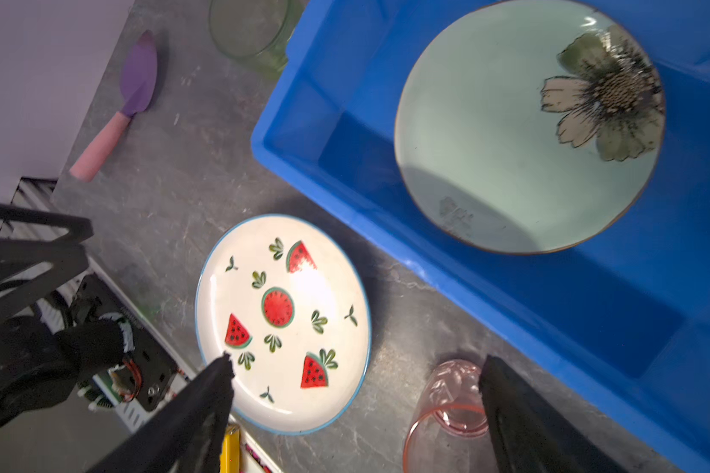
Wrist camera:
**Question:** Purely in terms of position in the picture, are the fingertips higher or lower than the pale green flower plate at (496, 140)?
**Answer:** Lower

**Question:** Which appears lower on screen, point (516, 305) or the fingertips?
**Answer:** The fingertips

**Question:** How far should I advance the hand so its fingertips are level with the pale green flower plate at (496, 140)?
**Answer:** 18.8 centimetres

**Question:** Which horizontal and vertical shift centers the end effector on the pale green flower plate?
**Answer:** Right by 12.5 centimetres and up by 2.5 centimetres

